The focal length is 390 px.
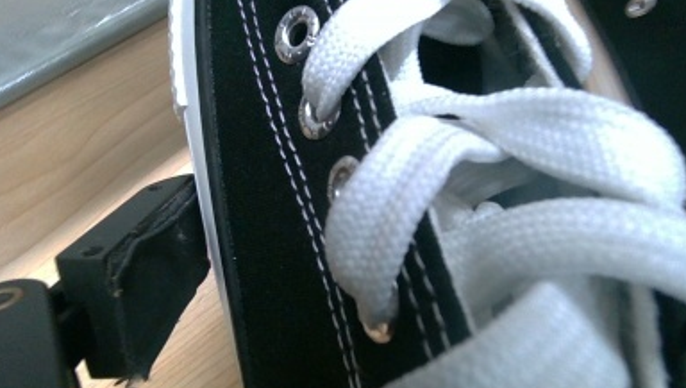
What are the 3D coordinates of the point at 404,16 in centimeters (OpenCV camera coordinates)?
(1.1, -3.1, 6.9)

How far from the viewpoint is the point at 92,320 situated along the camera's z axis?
0.065 metres

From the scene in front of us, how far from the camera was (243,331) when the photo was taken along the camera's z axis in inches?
3.13

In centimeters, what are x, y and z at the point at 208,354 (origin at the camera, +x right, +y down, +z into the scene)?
(-5.2, 6.2, 14.9)

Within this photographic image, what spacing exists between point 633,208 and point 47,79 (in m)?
0.211

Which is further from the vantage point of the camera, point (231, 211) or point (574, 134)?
point (231, 211)

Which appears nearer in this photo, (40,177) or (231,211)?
(231,211)

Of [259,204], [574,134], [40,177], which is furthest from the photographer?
[40,177]

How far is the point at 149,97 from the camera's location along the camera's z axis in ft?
0.575

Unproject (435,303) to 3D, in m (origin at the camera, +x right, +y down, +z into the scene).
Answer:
(0.013, 0.016, 0.055)

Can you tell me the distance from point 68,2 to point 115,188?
0.307 ft

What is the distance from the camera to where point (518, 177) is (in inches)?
2.50

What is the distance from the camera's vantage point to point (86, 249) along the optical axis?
0.216 ft

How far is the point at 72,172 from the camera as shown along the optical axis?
16.1cm

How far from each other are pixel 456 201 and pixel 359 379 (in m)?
0.034

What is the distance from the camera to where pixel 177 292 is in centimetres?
8.0

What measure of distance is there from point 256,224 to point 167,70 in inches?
5.35

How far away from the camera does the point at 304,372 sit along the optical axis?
2.85 inches

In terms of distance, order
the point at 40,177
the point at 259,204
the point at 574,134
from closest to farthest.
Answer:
the point at 574,134 < the point at 259,204 < the point at 40,177

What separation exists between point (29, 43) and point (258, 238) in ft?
0.554

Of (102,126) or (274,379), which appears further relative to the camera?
(102,126)

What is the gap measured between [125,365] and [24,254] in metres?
0.120

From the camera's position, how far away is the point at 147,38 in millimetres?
183
